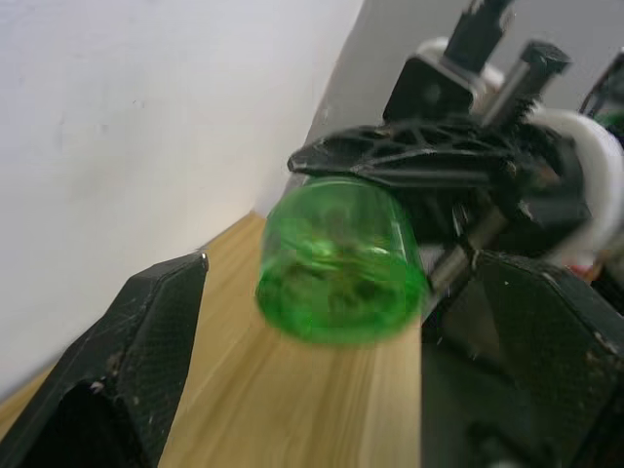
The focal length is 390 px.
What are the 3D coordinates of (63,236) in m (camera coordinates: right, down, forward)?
(-0.169, 0.002, 0.261)

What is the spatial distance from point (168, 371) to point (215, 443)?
0.24m

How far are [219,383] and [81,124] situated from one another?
22.3cm

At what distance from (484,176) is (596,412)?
3.04 inches

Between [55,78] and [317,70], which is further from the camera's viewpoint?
[317,70]

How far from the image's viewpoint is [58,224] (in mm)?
252

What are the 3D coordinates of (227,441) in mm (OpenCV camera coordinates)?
(-62, 154, 281)

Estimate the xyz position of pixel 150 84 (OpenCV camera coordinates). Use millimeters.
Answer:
(-114, -106, 272)

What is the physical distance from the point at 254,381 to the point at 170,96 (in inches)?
9.73

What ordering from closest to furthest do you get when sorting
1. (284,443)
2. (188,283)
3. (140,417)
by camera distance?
(140,417)
(188,283)
(284,443)

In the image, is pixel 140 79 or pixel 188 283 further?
pixel 140 79

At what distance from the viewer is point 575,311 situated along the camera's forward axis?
67 mm

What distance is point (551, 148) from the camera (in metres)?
0.13

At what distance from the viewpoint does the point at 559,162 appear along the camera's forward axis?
0.437ft

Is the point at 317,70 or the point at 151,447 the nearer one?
the point at 151,447

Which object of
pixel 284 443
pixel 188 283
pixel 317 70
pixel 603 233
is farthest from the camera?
pixel 317 70

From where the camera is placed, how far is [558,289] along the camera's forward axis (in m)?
0.07

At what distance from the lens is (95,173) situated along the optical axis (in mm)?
261

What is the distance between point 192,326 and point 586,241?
13.8 cm

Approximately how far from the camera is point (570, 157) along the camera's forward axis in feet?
0.45

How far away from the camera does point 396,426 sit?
342 millimetres

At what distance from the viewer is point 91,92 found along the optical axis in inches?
9.09

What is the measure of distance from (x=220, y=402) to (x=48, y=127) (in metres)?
0.23
